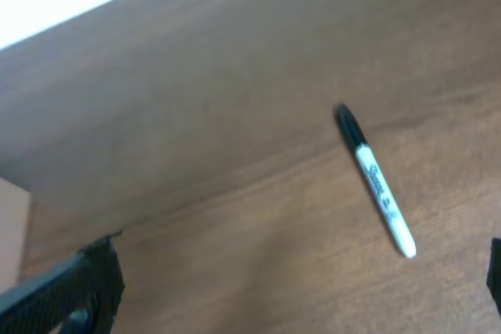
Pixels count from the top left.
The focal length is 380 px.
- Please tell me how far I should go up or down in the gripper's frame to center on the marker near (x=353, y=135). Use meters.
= 0.066 down
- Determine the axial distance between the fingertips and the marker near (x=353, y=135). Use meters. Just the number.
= 0.202
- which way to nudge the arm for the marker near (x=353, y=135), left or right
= right
